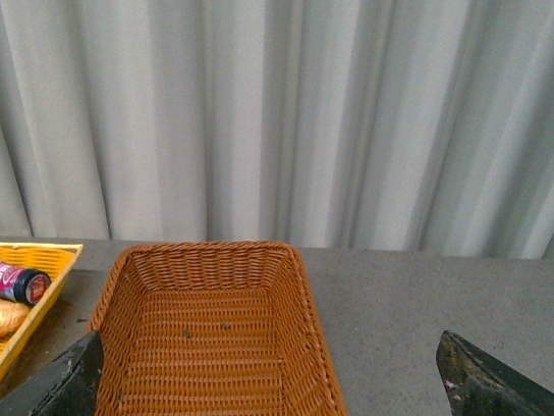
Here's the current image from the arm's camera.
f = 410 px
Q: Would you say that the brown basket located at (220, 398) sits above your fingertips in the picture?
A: no
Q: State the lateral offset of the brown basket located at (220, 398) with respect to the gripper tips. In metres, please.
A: left 0.017 metres
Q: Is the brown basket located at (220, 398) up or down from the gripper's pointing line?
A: down
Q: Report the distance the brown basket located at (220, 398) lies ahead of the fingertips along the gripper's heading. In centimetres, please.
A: 19.8 centimetres
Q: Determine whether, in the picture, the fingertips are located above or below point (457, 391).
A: above
